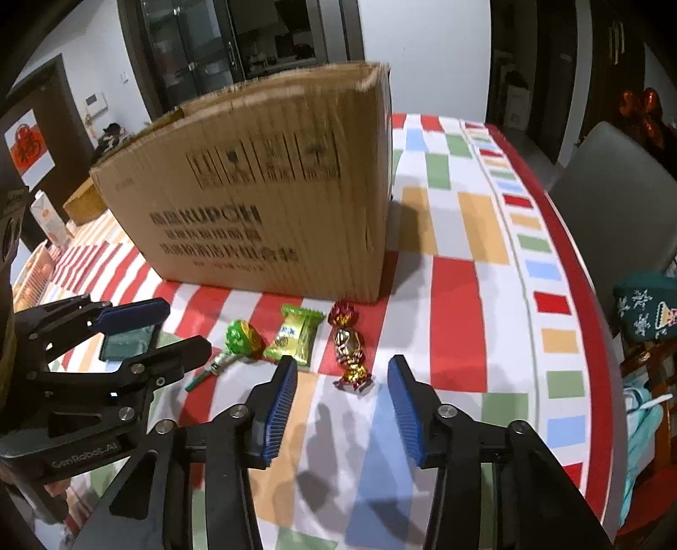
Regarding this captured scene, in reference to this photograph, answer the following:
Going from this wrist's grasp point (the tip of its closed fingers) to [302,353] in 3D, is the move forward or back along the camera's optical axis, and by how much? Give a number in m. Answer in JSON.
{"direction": "forward", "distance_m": 0.041}

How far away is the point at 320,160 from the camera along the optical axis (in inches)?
3.96

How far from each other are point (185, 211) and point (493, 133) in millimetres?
554

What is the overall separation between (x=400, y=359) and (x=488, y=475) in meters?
0.11

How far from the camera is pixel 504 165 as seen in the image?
0.31 meters

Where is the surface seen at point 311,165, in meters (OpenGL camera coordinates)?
(-0.013, 0.055, -0.103)

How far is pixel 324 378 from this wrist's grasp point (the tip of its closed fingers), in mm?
45

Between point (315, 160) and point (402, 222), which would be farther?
point (402, 222)

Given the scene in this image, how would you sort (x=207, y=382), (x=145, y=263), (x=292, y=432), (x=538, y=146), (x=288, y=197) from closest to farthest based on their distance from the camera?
1. (x=288, y=197)
2. (x=292, y=432)
3. (x=207, y=382)
4. (x=145, y=263)
5. (x=538, y=146)

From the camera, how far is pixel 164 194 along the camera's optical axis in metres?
0.13

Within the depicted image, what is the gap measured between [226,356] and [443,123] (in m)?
0.55

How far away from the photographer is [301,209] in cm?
12.6

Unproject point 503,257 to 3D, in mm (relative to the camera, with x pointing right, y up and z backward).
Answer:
(149, 32, -208)

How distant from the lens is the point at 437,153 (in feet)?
1.10

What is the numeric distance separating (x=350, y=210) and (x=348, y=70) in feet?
0.51

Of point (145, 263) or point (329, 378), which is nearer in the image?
point (329, 378)

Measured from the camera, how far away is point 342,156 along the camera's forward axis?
0.320 feet

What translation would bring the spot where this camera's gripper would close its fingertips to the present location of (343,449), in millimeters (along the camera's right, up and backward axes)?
(-1, -59, -9)

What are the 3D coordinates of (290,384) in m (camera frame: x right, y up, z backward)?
(-0.022, -0.040, -0.105)

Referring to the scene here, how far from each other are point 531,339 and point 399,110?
1.30 meters

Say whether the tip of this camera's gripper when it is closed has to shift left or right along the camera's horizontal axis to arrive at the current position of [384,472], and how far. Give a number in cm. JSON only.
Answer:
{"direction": "right", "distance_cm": 2.4}

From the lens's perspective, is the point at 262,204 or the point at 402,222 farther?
the point at 402,222

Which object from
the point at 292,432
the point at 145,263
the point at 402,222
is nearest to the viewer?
the point at 292,432

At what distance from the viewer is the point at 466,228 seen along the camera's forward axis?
0.767 feet

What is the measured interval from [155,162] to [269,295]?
13.8cm

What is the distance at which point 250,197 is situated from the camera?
0.12 m

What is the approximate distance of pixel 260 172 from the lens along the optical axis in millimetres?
110
